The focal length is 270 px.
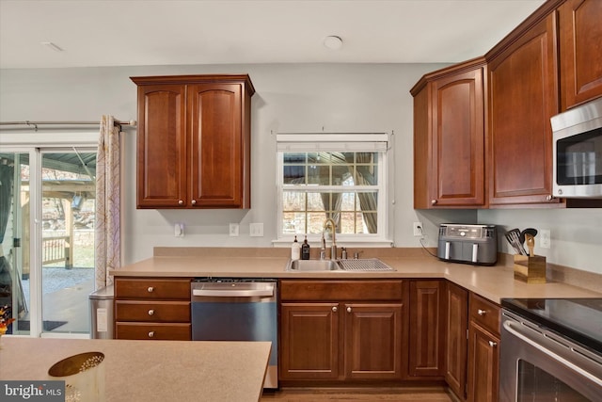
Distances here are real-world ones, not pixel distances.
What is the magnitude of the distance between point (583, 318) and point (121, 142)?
11.1ft

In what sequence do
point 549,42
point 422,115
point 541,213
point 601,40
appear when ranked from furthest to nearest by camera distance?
point 422,115 → point 541,213 → point 549,42 → point 601,40

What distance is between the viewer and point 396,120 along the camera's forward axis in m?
2.56

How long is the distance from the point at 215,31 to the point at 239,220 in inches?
61.4

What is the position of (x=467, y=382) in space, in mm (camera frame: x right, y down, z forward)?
(1034, 1124, 1701)

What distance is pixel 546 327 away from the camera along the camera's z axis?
3.73 ft

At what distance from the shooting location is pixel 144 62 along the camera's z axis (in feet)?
8.44

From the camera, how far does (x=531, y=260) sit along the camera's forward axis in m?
1.67

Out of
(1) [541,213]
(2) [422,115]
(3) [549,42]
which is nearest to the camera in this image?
(3) [549,42]

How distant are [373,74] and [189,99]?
5.43ft

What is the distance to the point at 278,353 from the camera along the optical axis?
1.97 meters

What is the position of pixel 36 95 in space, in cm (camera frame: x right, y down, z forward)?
(-256, -102, 265)

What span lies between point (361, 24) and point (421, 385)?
2.73m

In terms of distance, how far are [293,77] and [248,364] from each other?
239cm

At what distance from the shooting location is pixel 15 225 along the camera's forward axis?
2.70 meters

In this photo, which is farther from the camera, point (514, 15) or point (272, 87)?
point (272, 87)

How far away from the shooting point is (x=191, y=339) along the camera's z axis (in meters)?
1.96

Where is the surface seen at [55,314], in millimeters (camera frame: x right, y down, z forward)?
(-2408, 1114, 2689)

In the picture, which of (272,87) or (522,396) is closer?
(522,396)

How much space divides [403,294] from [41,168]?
349 cm

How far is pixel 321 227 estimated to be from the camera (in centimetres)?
265

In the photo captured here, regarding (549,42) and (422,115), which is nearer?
(549,42)

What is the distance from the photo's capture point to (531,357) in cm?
119
